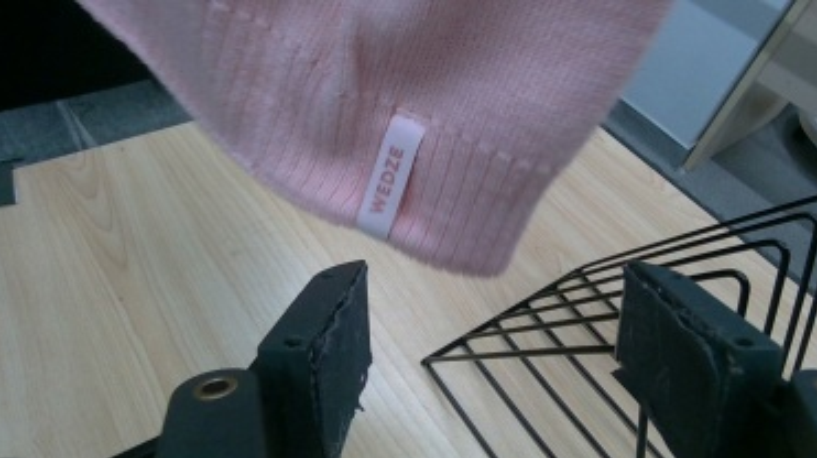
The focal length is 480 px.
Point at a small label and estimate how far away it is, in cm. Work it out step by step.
Pixel: (388, 179)
Edge pixels: (370, 234), (409, 120)
Apparent size = sqrt((409 - 370)^2 + (234 - 120)^2) = 120 px
Actual size: about 3.1 cm
Depth = focal length * actual size / apparent size = 480 * 3.1 / 120 = 12.4 cm
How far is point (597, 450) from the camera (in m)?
0.315
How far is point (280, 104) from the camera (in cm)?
11.9
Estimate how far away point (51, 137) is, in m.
1.163
